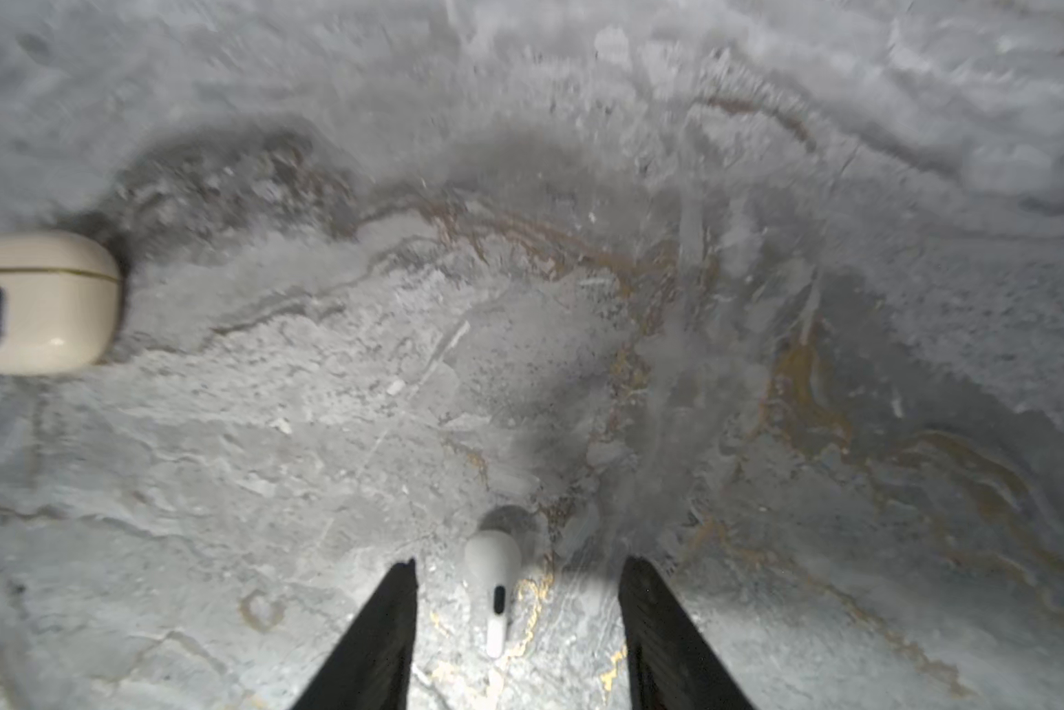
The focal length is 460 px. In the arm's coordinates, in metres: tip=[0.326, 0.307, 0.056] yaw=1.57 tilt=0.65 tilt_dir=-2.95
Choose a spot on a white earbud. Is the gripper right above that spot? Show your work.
White earbud: at (491, 547)
Where the gripper would land: (536, 529)
Gap right in the picture: about -0.014 m
Gap up in the picture: about -0.004 m
Picture right, in the arm's axes = (cos(yaw), sin(yaw)) = (cos(1.57), sin(1.57)) = (0.001, 1.000)
Picture up, in the arm's axes = (-sin(yaw), cos(yaw)) = (-1.000, 0.001)
Move = gap right * picture right + gap up * picture up = -0.014 * (0.001, 1.000) + (-0.004) * (-1.000, 0.001) = (0.004, -0.014) m
Target = tip + move = (0.326, 0.307) + (0.004, -0.014) = (0.330, 0.293) m
Length of the move = sqrt(0.004^2 + (-0.014)^2) = 0.015 m
Lined up (within 0.02 m)? 0.015 < 0.02, so yes
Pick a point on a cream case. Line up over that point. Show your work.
Cream case: at (32, 289)
Where the gripper would land: (536, 529)
Gap right in the picture: about -0.157 m
Gap up in the picture: about 0.070 m
Picture right, in the arm's axes = (cos(yaw), sin(yaw)) = (cos(1.57), sin(1.57)) = (0.001, 1.000)
Picture up, in the arm's axes = (-sin(yaw), cos(yaw)) = (-1.000, 0.001)
Move = gap right * picture right + gap up * picture up = -0.157 * (0.001, 1.000) + 0.070 * (-1.000, 0.001) = (-0.070, -0.157) m
Target = tip + move = (0.326, 0.307) + (-0.070, -0.157) = (0.256, 0.150) m
Length of the move = sqrt((-0.070)^2 + (-0.157)^2) = 0.172 m
Already lined up (within 0.02 m)? 0.172 >= 0.02, so no
